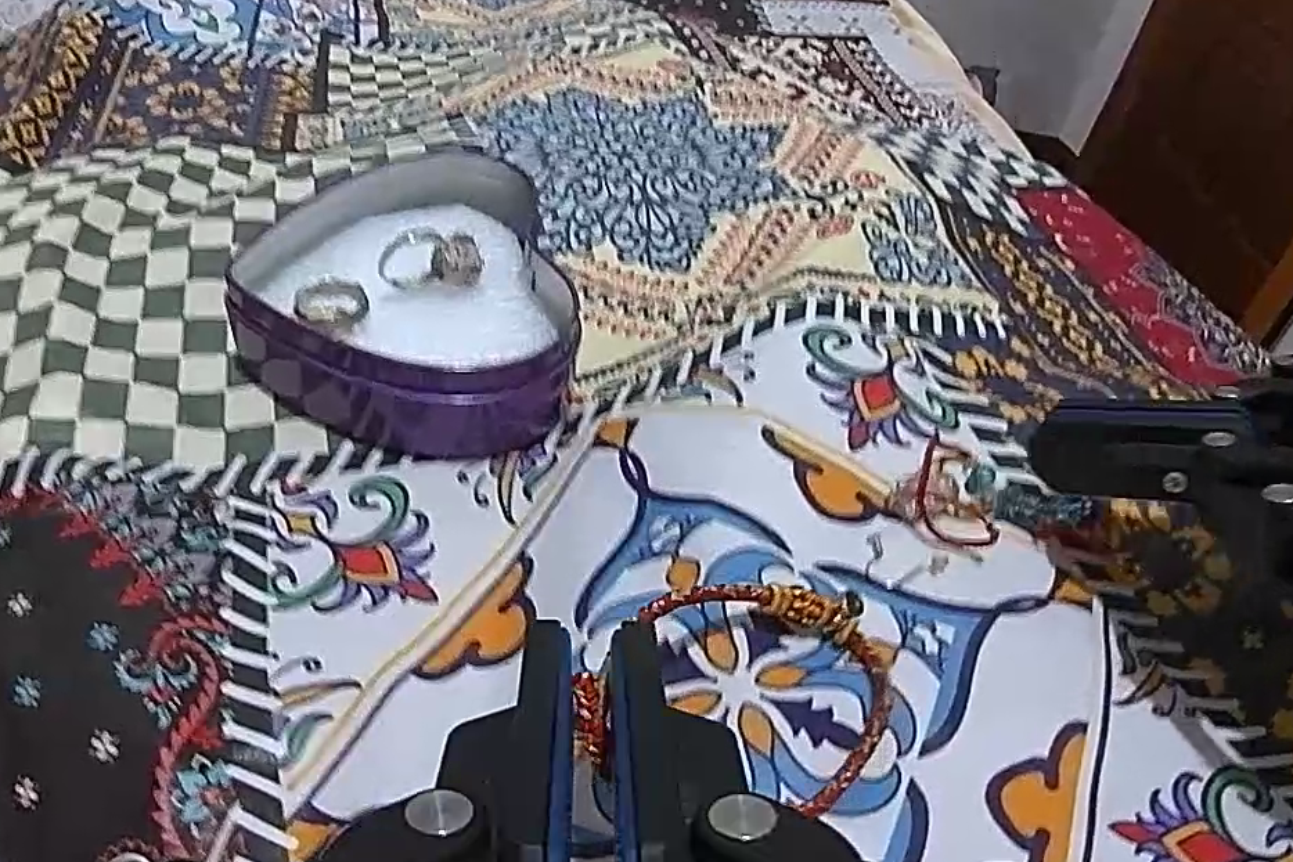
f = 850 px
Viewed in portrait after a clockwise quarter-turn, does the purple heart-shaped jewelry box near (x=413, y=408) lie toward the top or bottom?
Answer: top
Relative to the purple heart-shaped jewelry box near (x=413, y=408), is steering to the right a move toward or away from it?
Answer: away from
